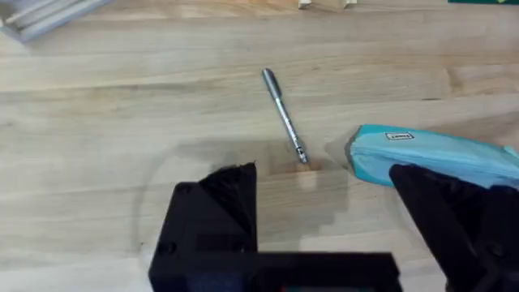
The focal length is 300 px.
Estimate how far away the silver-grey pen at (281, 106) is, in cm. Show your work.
Physical size ≈ 14.3 cm
Endpoints: (265, 68), (305, 163)
Size in the image = √((305 − 265)² + (163 − 68)²) = 103 px
Distance = focal length × physical size / size in the image = 300 × 14.3 / 103 = 41.7 cm
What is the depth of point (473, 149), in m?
0.35
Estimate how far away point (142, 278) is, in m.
0.39
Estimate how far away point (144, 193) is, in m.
0.40
